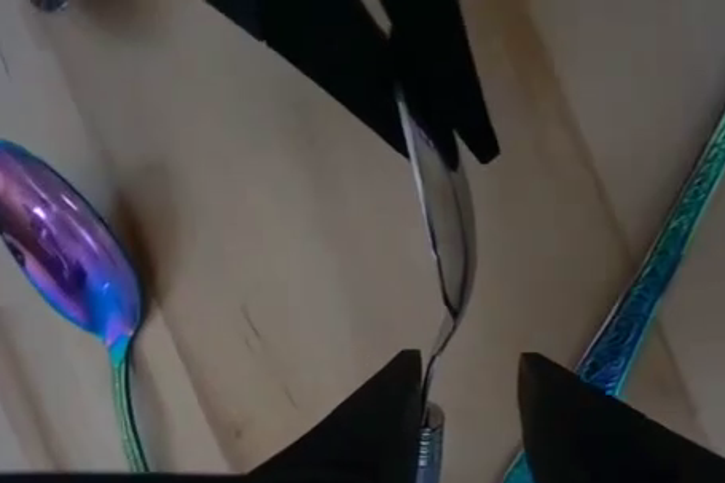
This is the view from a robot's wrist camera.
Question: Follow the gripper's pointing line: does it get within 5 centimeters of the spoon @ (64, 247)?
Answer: No.

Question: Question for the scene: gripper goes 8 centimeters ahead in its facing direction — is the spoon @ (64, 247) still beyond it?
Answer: No.

